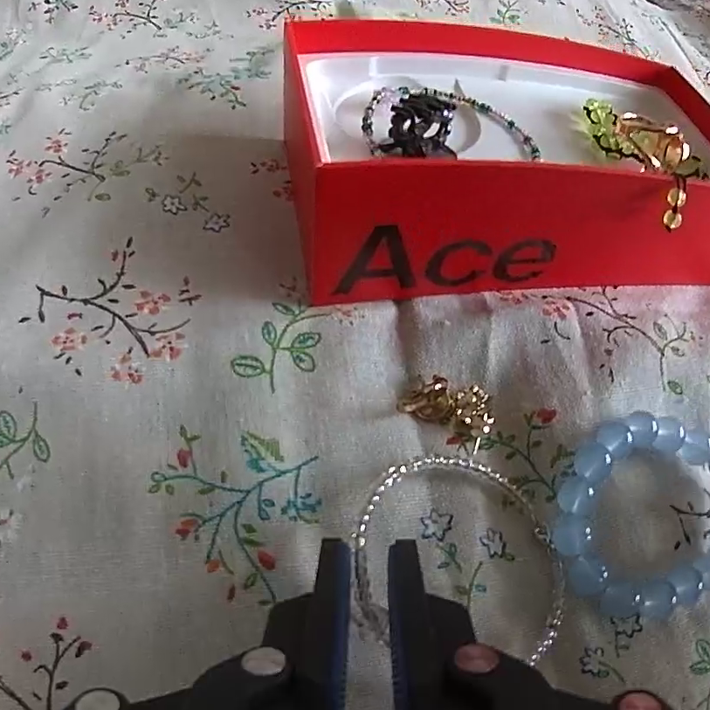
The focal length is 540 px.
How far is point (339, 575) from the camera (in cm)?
10.4
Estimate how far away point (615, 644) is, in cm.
12.5
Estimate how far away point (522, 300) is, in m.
0.17
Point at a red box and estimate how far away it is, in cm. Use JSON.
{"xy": [386, 224], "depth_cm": 13.7}
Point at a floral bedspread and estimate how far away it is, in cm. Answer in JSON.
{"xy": [41, 418], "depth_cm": 13.4}
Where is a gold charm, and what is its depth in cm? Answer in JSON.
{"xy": [464, 410], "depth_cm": 15.7}
